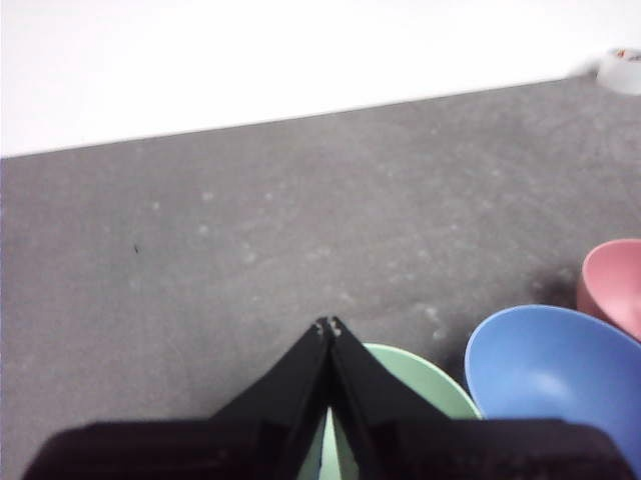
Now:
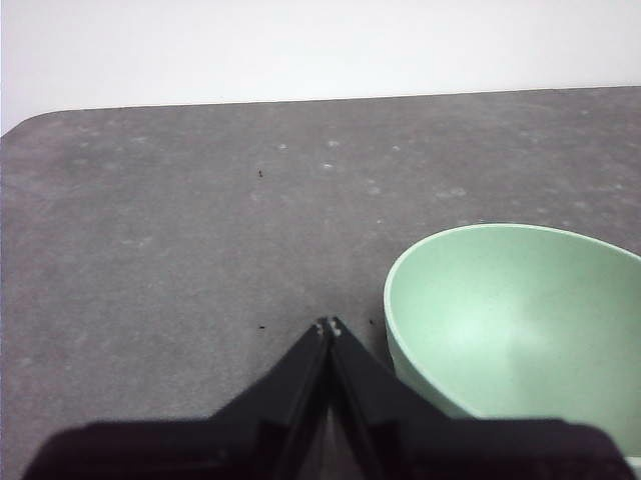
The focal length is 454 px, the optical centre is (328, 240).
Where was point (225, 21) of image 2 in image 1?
[75, 65]
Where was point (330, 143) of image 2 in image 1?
[204, 196]
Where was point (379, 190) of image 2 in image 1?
[253, 257]
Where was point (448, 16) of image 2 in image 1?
[306, 44]
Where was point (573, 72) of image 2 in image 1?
[425, 84]
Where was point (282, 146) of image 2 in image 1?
[156, 205]
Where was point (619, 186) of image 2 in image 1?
[454, 226]
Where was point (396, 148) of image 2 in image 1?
[268, 197]
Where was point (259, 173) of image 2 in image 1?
[135, 248]
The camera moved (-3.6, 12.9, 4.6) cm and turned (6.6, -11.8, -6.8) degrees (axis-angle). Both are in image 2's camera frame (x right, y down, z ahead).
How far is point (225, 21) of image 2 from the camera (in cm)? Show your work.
In image 1: (75, 65)
Lens distortion: small
Corrected for the turn = (75, 65) rotated by (-6.6, 11.8, 6.8) degrees = (209, 114)
Parallax in y = 114 − 21 = 93 px
Pixels from centre = 114 − 240 = -126 px
Depth = (focal length × move down − pixels from centre × move ahead) ÷ parallax = (454 × 12.9 − (-126) × 4.6) ÷ 93 = (5856.6 − (-579.6)) ÷ 93 = 6436.2 ÷ 93 = 69.2 cm
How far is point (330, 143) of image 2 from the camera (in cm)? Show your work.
In image 1: (204, 196)
Lens distortion: small
Corrected for the turn = (204, 196) rotated by (-6.6, 11.8, 6.8) degrees = (303, 241)
Parallax in y = 241 − 143 = 98 px
Pixels from centre = 241 − 240 = 1 px
Depth = (focal length × move down − pixels from centre × move ahead) ÷ parallax = (454 × 12.9 − 1 × 4.6) ÷ 98 = (5856.6 − 4.6) ÷ 98 = 5852 ÷ 98 = 59.7 cm
